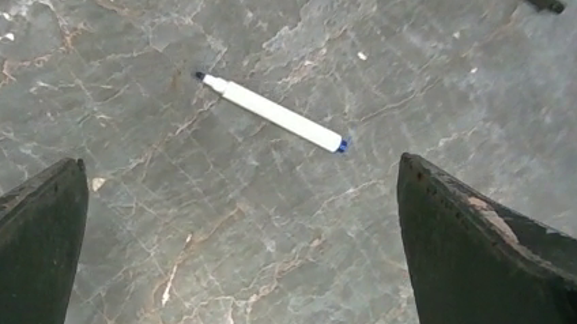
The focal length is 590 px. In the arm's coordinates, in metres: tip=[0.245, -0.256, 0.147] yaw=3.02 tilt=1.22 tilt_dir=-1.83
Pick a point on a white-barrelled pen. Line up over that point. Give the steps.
White-barrelled pen: pixel (274, 112)
Going straight down, the gripper lands at: (141, 222)
Gap right in the picture ≈ 0.065 m
Gap up in the picture ≈ 0.058 m
Picture right, in the arm's axes = (cos(yaw), sin(yaw)) = (cos(3.02), sin(3.02)) = (-0.993, 0.121)
Picture up, in the arm's axes = (-sin(yaw), cos(yaw)) = (-0.121, -0.993)
Move = gap right * picture right + gap up * picture up = 0.065 * (-0.993, 0.121) + 0.058 * (-0.121, -0.993) = (-0.072, -0.050) m
Goal = tip + move = (0.245, -0.256) + (-0.072, -0.050) = (0.173, -0.306) m
Distance to move = sqrt((-0.072)^2 + (-0.050)^2) = 0.088 m
Lined up before moving (within 0.02 m)? 0.088 >= 0.02, so no
